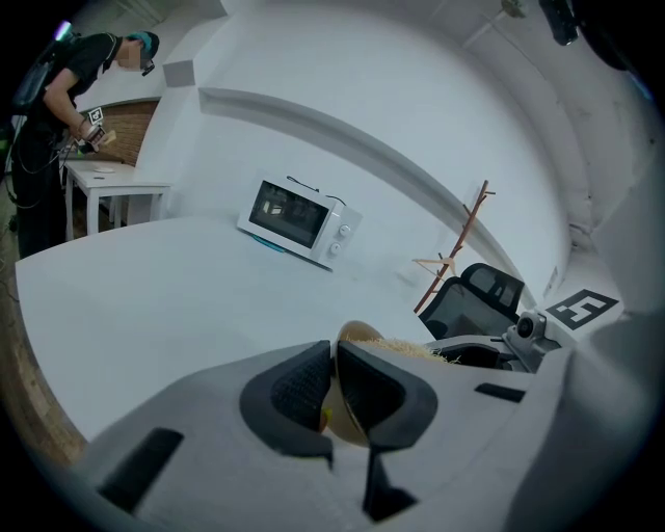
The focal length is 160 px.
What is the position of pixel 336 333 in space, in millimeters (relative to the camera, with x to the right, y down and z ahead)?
(8, 141, 309)

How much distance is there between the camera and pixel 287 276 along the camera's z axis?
42.9 centimetres

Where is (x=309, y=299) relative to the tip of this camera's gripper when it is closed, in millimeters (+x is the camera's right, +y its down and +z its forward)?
(-65, 32, 268)

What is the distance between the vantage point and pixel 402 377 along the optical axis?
0.057m

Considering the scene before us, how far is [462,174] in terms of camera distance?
2.621 feet

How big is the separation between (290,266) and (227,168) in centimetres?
98.5

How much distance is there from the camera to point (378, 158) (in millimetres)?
900

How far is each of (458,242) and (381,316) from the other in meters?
0.872

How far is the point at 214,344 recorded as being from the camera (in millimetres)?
166

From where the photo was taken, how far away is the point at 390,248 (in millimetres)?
1089

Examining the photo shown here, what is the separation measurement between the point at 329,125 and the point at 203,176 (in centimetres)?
97.3

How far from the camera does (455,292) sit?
0.753 metres

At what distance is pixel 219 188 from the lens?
914mm

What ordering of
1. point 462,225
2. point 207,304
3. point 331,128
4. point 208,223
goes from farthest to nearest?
point 462,225 → point 331,128 → point 208,223 → point 207,304

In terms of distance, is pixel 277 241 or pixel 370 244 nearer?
pixel 277 241

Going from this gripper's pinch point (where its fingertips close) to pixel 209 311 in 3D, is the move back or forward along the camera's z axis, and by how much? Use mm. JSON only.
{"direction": "forward", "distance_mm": 96}

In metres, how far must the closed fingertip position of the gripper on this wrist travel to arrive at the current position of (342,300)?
0.347

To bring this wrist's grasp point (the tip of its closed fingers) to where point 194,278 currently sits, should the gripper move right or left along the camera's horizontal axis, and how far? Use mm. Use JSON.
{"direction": "left", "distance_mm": 270}

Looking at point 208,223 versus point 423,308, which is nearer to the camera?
point 208,223

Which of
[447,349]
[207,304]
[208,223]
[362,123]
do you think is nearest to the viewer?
[447,349]

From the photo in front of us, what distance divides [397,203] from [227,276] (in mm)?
1064

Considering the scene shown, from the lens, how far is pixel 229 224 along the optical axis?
0.577 metres

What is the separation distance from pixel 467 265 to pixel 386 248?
0.817 metres

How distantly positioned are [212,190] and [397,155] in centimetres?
128.0

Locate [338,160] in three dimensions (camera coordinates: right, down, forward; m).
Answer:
(0.037, -0.676, 0.902)

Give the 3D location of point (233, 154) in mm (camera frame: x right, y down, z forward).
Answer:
(-691, -774, 850)

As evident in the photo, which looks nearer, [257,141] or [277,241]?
[277,241]
